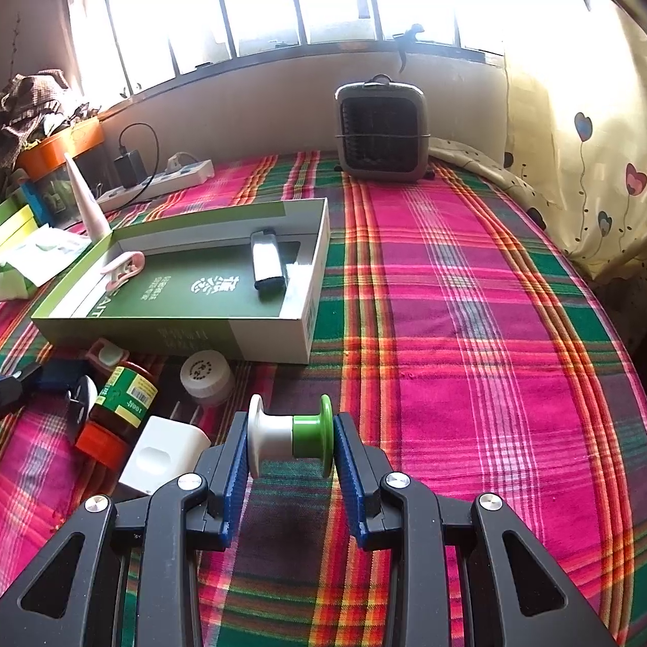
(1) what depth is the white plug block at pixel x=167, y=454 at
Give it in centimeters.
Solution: 12.9 cm
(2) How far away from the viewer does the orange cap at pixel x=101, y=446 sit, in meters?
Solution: 0.130 m
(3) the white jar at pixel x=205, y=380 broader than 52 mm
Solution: No
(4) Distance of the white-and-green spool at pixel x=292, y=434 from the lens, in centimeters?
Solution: 11.0 cm
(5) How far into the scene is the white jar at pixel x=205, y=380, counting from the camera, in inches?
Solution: 6.2 in
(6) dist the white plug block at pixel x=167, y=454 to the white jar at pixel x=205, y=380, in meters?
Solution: 0.044 m
